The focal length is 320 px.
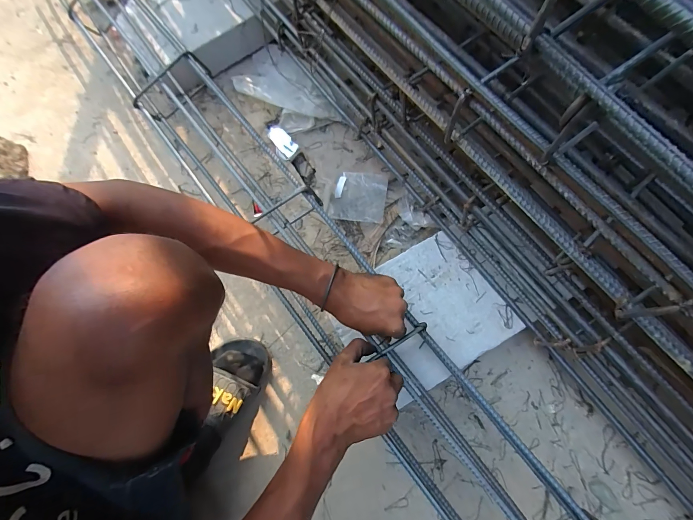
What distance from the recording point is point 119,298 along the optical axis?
0.18 m

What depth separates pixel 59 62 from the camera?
731 millimetres

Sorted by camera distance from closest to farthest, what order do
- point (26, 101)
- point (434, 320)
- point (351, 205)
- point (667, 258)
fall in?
point (667, 258) → point (434, 320) → point (351, 205) → point (26, 101)

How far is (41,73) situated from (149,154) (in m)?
0.34

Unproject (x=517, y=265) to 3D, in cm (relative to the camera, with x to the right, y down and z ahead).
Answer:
(23.0, 0.7, 43.1)

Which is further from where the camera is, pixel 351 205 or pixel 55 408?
pixel 351 205

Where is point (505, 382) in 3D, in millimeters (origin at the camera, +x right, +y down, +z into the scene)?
(265, 204, 535)

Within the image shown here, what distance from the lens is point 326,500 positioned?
1.585ft

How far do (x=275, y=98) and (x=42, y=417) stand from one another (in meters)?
0.66

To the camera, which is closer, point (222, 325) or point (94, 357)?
point (94, 357)

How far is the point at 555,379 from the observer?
533mm

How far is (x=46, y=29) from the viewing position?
2.486ft

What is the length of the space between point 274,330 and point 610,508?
578 millimetres

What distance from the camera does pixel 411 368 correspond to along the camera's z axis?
473mm

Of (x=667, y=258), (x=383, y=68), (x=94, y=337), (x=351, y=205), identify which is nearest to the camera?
(x=94, y=337)

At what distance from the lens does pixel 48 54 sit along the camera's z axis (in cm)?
73.8

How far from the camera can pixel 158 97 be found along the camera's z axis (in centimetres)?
71.6

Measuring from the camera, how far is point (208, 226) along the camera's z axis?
31.9 centimetres

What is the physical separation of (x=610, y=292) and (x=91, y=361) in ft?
1.33

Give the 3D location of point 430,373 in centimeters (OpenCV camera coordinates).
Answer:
(12.4, 16.7, 47.1)

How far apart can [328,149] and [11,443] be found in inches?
24.20

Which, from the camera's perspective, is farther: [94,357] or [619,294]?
[619,294]

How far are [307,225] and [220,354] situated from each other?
0.912 ft
